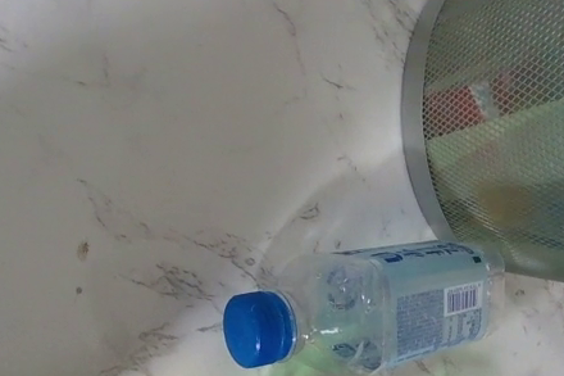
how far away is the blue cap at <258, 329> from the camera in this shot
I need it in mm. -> The estimated depth of the blue cap at <258, 329> from the camera is 206 mm.
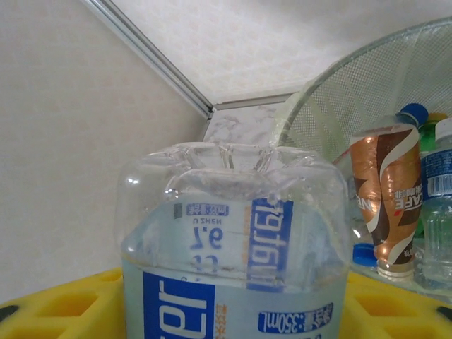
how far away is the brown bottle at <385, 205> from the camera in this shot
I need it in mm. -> The estimated depth of the brown bottle at <385, 205> from the camera is 260 mm.
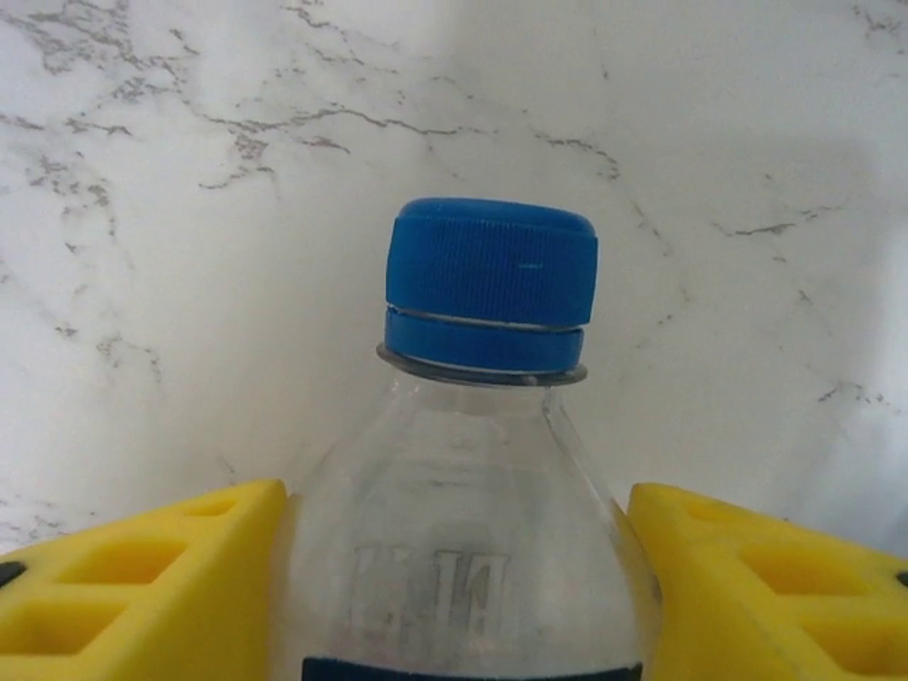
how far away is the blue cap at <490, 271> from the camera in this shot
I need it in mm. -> The estimated depth of the blue cap at <490, 271> from the camera is 75 mm.
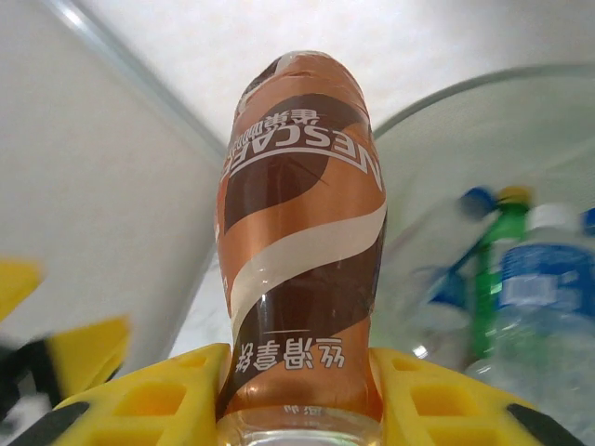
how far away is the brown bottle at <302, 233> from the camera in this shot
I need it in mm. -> The estimated depth of the brown bottle at <302, 233> from the camera is 89 mm.
